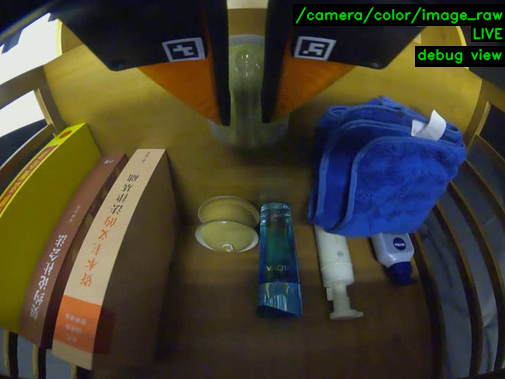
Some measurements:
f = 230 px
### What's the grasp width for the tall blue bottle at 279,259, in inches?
1.9

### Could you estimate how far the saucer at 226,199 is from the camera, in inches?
12.5

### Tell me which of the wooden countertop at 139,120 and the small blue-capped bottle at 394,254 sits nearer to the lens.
wooden countertop

